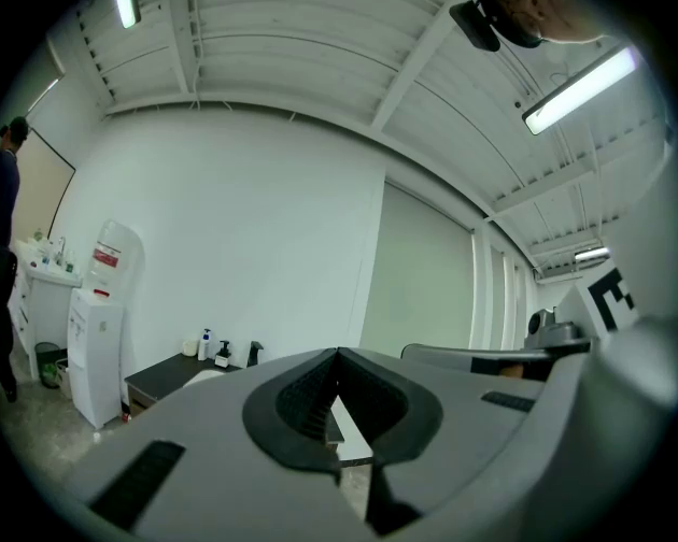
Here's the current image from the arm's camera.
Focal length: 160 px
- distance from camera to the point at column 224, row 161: 92 cm
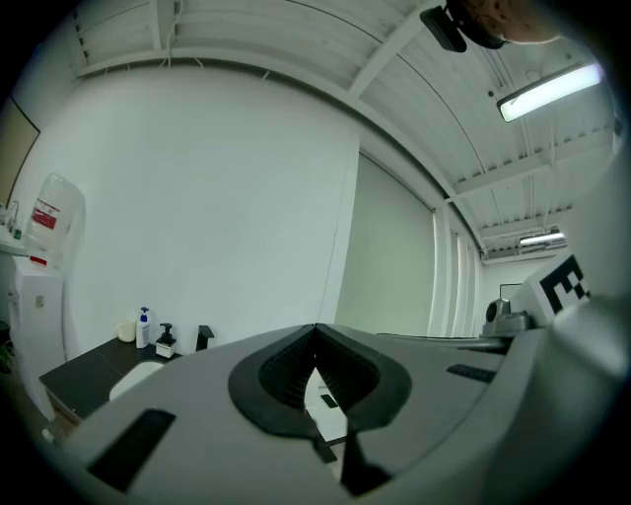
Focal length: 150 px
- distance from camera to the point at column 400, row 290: 123 cm
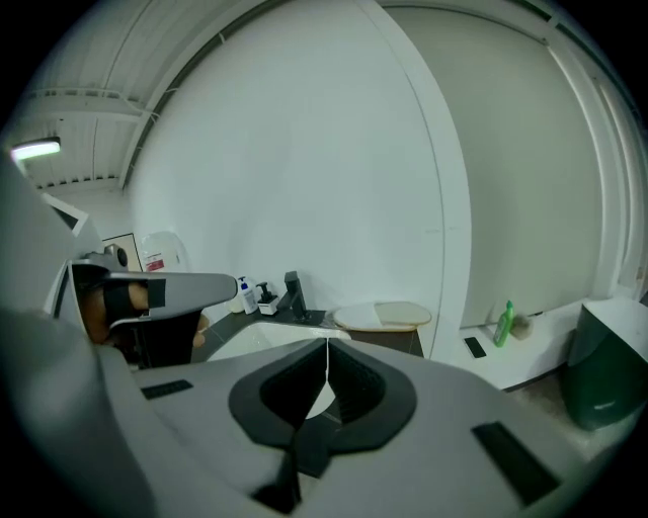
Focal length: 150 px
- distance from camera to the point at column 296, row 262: 59 cm
